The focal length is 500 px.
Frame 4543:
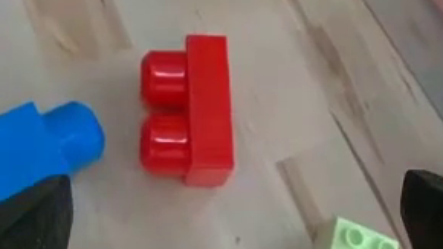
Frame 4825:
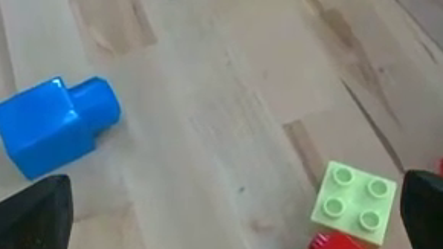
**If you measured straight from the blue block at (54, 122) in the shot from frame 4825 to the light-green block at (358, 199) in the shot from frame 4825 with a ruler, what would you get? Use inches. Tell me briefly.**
Just about 5.7 inches.

